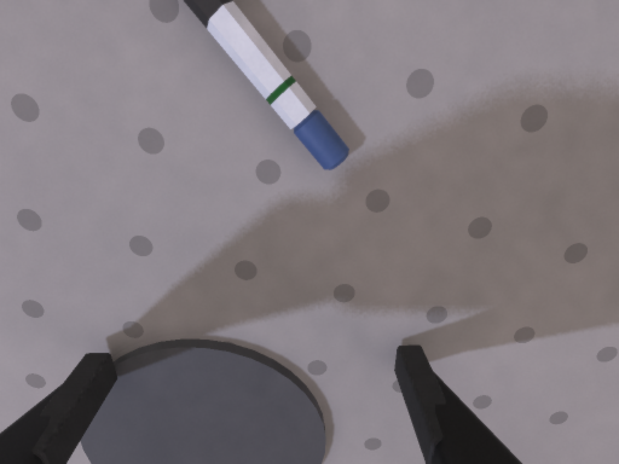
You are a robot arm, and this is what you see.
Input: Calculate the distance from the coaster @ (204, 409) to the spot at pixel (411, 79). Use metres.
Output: That's roughly 0.12 m.
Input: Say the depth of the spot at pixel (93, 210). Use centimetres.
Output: Roughly 10 cm.
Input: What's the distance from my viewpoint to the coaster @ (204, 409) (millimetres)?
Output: The depth is 121 mm.
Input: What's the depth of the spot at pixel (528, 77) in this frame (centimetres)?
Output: 8 cm, roughly.
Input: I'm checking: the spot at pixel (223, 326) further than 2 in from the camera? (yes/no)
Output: Yes.
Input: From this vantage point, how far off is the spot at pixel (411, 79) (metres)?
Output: Roughly 0.08 m from the viewpoint.
